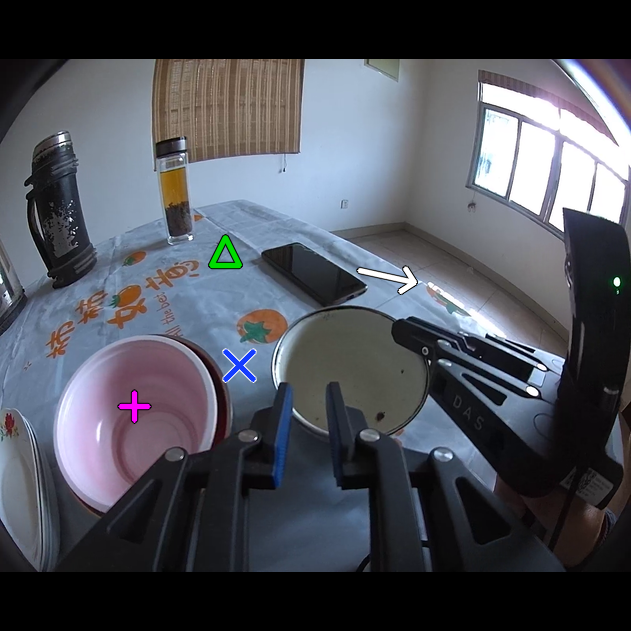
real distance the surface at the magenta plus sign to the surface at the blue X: 99 millimetres
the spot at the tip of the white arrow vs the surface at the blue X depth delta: 130 millimetres
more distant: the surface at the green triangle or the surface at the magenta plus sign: The surface at the green triangle
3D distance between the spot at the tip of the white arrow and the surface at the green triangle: 310 millimetres
